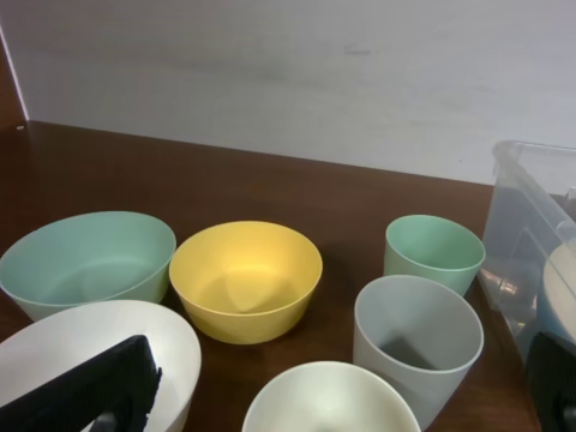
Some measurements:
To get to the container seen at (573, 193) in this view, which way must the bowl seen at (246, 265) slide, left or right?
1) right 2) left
1
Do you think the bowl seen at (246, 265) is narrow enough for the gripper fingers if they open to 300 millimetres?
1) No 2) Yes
2
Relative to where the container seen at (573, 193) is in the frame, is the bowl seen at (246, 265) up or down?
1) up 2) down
2
